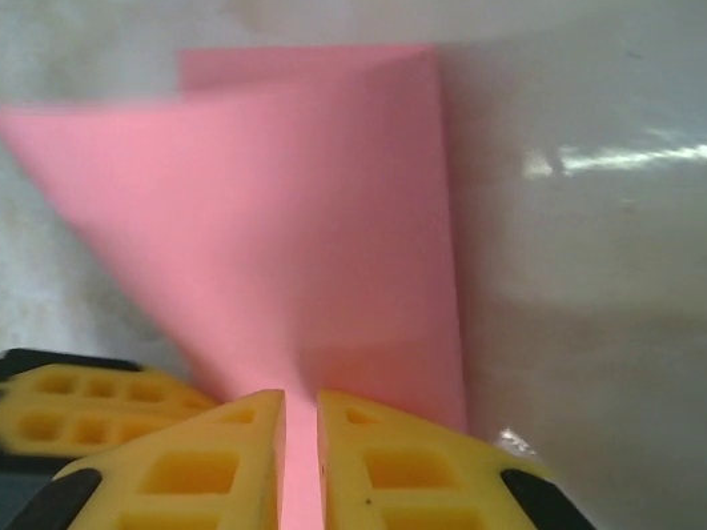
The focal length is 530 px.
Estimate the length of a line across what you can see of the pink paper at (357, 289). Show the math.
Real size ≈ 10.7 cm
Opposite edges: (187, 53), (457, 427)
Size in the image = sqrt((457 - 187)^2 + (427 - 53)^2) = 461 px
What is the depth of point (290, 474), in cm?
12.2
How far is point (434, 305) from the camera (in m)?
0.10
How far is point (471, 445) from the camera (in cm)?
6.9
